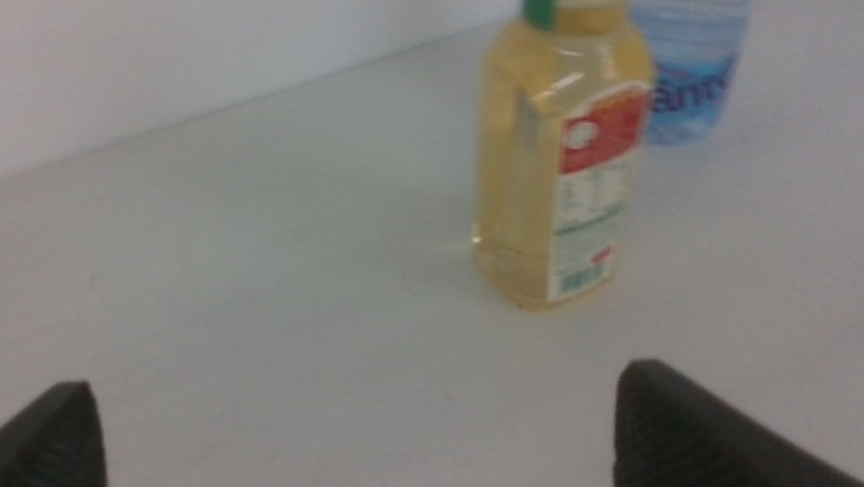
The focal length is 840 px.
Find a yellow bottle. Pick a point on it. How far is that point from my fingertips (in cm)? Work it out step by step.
Where the fingertips would meet: pixel (367, 436), depth: about 11.9 cm
Yellow bottle: pixel (569, 67), depth: about 32.2 cm
Ahead = object depth - fingertip depth = 32.2 - 11.9 = 20.3 cm
Right of the fingertips: about 8.4 cm
Down from the fingertips: about -8.8 cm
Total distance = sqrt(ahead^2 + right^2 + down^2) = sqrt(20.3^2 + 8.4^2 + (-8.8)^2) = 23.7 cm
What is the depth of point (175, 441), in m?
0.382
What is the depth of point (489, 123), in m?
0.368
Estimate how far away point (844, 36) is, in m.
0.603
